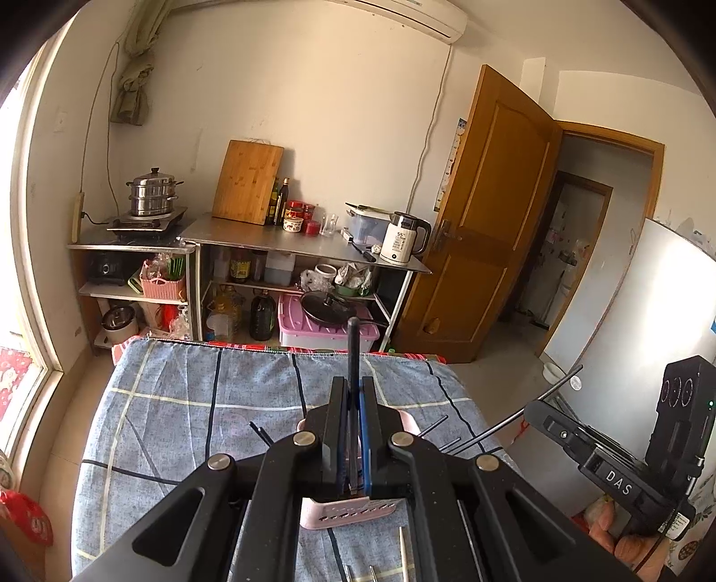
1. Guess how far the pink utensil holder at 340,515 is from the lens. Roughly is fine.
~1 foot
2. Guess how far the wooden door at 483,224 is from the lens. Roughly is fine.
~5 feet
3. Guess how far the metal shelf rack at 291,240 is from the lens. Roughly is fine.
~4 feet
4. Guess how far the table at 179,425 is from the lens. Roughly is fine.
~1 foot
5. Guess how far the point at 306,305 is from the lens. Roughly is fine.
~5 feet
